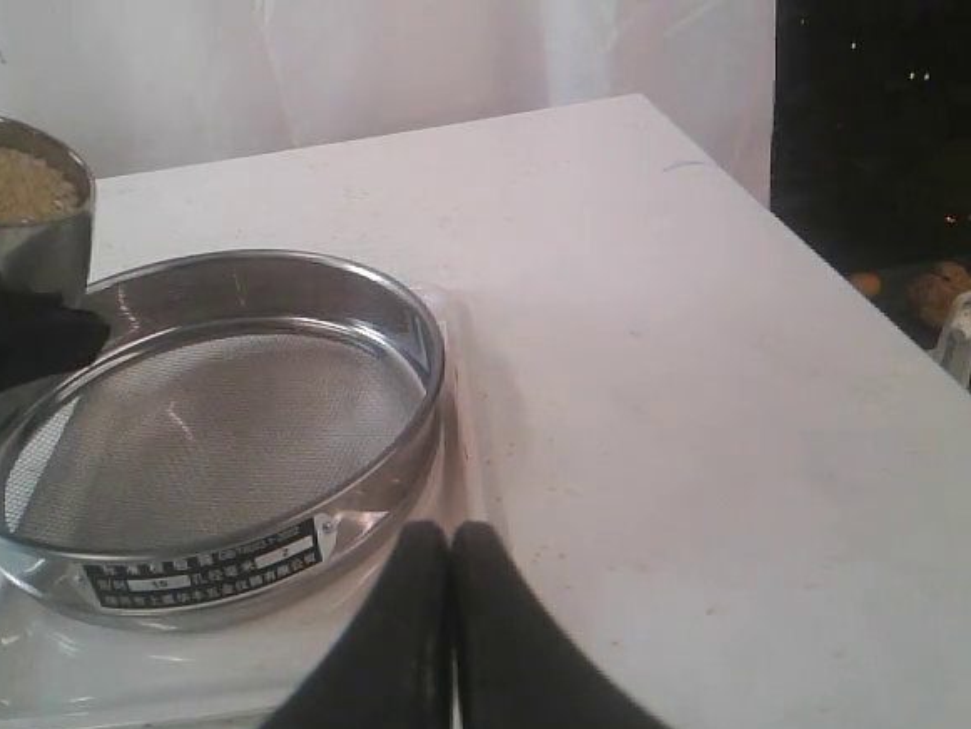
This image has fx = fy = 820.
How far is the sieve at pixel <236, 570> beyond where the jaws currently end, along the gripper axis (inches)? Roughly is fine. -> The sieve at pixel <236, 570> is 6 inches ahead.
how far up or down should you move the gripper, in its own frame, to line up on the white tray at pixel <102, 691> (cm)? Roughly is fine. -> It's 14 centimetres down in the gripper's frame.
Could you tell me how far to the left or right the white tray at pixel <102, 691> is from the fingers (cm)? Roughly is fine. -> Should be 12 centimetres left.
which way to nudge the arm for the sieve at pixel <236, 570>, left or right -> For the sieve at pixel <236, 570>, it's left.
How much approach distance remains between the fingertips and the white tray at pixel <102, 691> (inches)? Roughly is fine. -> Estimated 5 inches.
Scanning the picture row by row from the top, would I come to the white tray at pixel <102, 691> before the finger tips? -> No.
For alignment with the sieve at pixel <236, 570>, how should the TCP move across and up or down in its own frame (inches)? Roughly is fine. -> The gripper should go 3 inches left and 4 inches down.
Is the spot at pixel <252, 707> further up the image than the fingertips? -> No.
